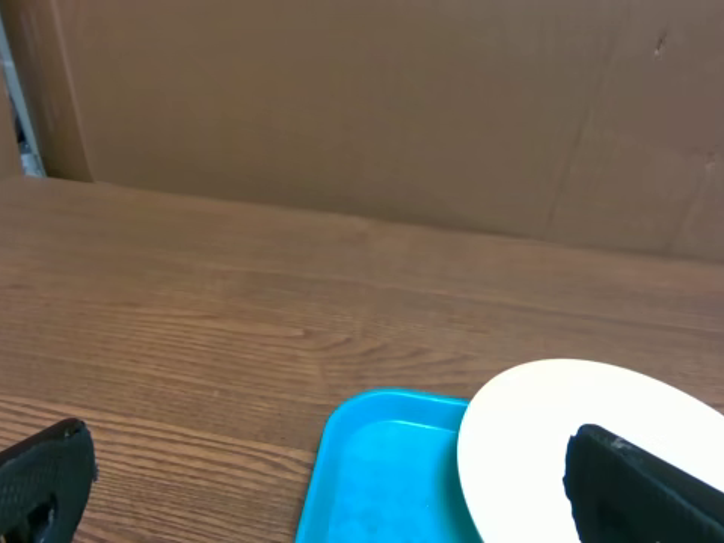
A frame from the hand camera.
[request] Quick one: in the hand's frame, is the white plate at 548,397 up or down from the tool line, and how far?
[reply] down: 13.3 centimetres
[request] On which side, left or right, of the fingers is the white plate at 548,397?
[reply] right
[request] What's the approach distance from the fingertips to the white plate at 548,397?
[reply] 17.0 centimetres
